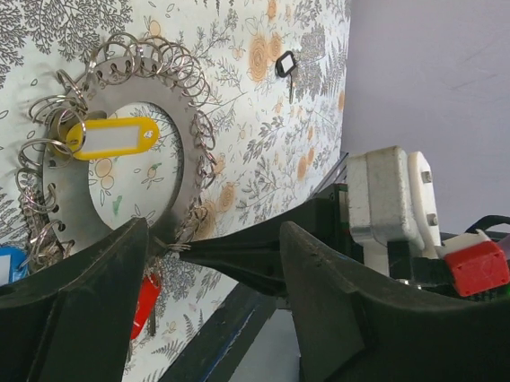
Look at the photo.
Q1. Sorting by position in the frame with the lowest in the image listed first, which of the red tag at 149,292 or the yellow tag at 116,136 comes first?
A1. the red tag

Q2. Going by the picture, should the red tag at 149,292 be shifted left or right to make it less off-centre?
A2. right

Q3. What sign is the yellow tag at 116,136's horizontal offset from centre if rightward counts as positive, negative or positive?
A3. negative

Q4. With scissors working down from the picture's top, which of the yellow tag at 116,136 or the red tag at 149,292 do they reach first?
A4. the yellow tag

